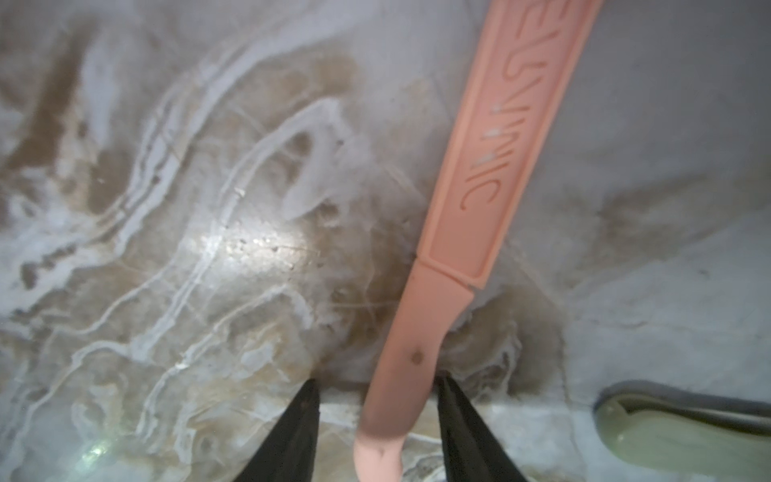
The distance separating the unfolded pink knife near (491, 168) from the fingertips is 8 cm.
